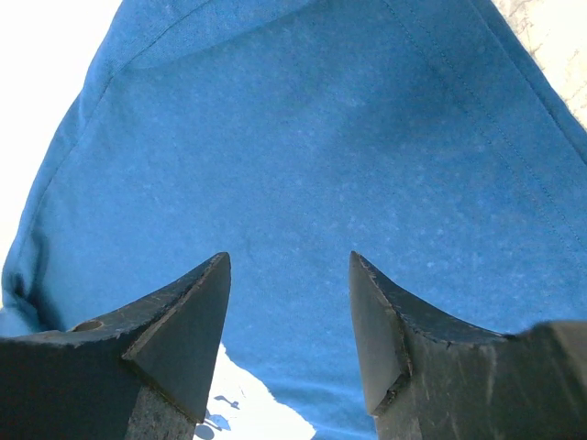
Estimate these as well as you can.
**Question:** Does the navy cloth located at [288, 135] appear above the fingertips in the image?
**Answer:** yes

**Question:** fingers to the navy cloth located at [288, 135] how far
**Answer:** around 78 mm

